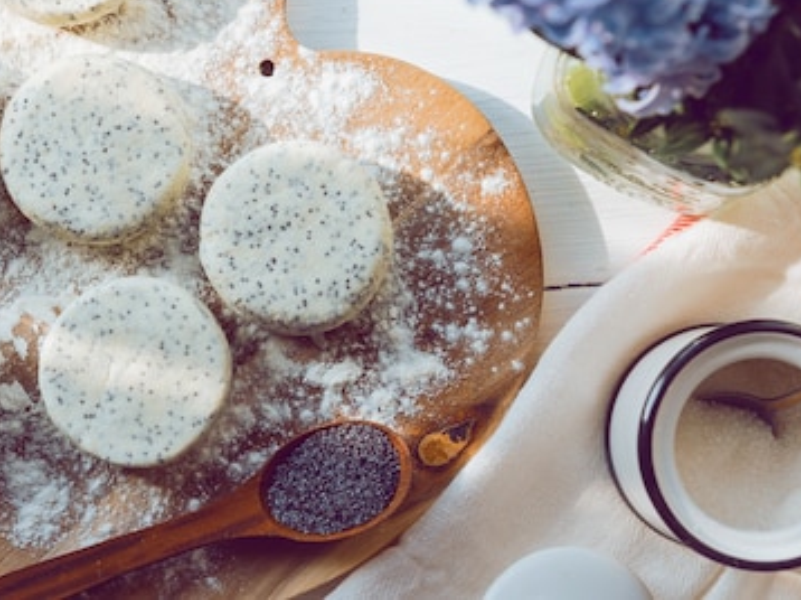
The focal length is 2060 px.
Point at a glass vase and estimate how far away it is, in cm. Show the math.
Pixel: (611, 146)
Endpoints: (535, 86), (714, 209)
Apparent span = √((714 − 535)² + (209 − 86)²) = 217 px
Real span ≈ 7.6 cm
Distance from the camera = focal length × real span ÷ apparent span = 2060 × 7.6 ÷ 217 = 72.1 cm
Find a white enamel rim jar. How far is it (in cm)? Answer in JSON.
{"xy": [661, 419], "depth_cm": 69.5}
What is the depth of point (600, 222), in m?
0.778
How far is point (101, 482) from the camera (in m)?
0.754
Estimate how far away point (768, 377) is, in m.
0.710
